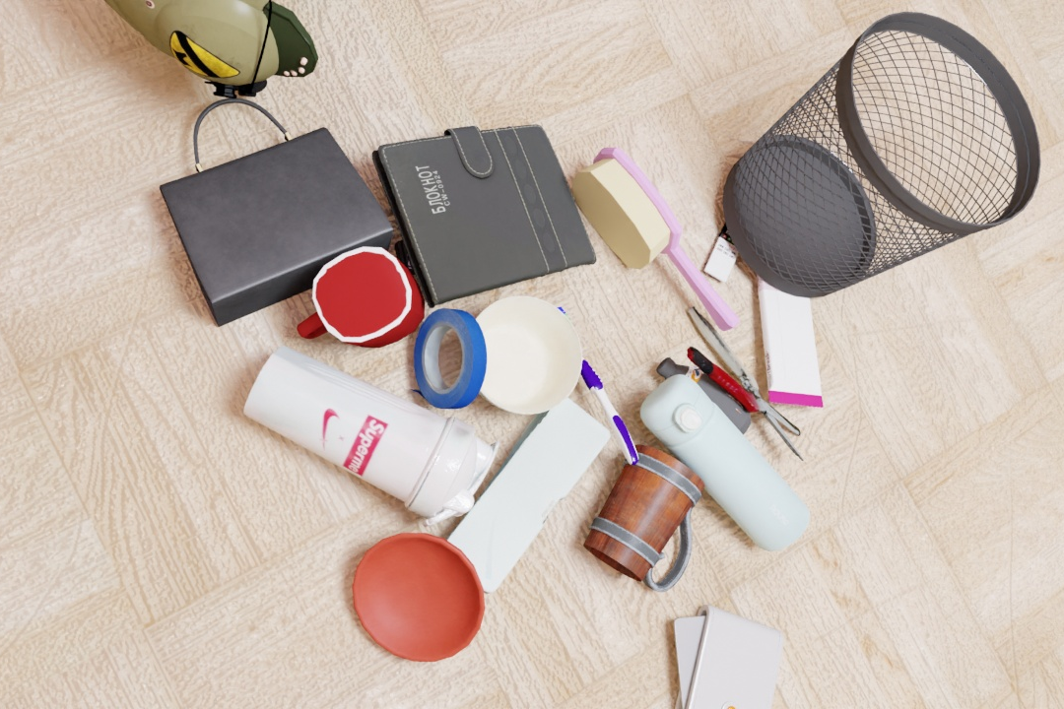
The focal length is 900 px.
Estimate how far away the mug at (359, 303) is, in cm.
83.1
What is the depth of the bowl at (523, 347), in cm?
88.5
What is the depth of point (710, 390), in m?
0.915
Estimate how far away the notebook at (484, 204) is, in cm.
90.0
